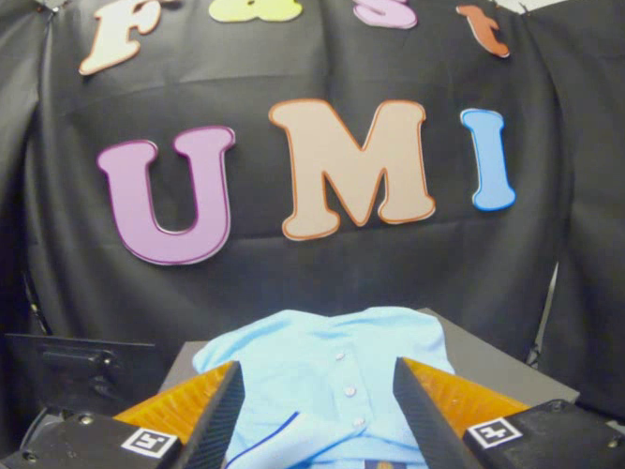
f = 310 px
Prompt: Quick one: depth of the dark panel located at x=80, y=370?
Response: 32.5 cm

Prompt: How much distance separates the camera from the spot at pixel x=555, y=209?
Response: 70.6 cm

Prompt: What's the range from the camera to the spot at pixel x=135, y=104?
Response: 50.6 cm

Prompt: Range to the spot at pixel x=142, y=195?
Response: 54.4 cm

